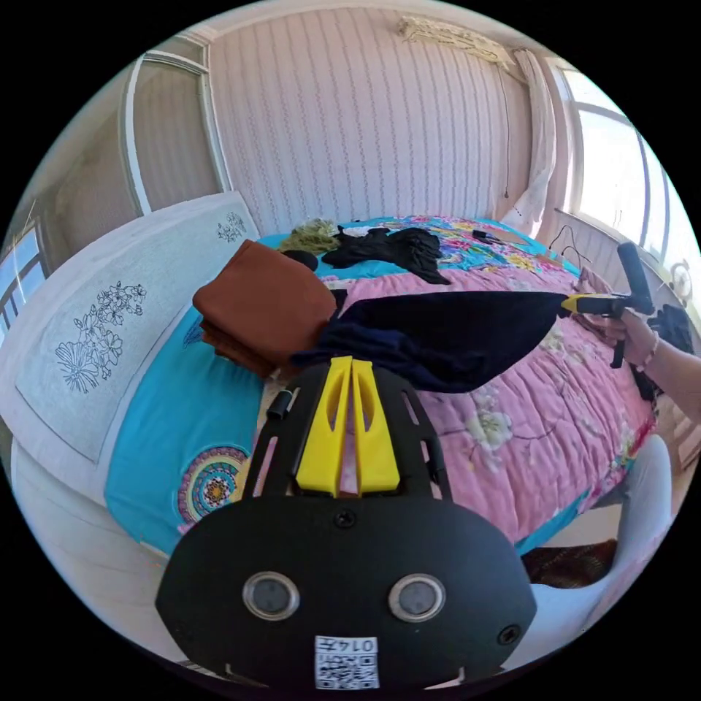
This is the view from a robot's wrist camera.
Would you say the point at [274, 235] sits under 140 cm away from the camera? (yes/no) no
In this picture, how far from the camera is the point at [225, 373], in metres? 0.573 m
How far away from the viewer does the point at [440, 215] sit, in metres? 1.829 m
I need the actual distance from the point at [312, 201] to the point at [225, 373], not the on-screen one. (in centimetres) 193.1 cm
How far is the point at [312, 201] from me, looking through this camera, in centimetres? 166.0 cm
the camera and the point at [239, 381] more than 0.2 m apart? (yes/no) yes
